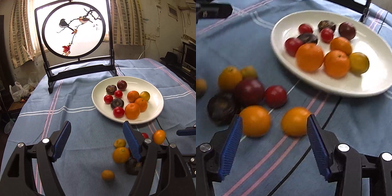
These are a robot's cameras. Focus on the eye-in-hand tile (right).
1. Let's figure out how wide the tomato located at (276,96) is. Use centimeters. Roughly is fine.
3 centimeters
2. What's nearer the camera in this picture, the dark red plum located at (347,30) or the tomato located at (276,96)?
The tomato
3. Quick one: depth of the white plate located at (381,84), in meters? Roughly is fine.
0.21 meters
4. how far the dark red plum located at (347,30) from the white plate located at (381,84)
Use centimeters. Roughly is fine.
14 centimeters
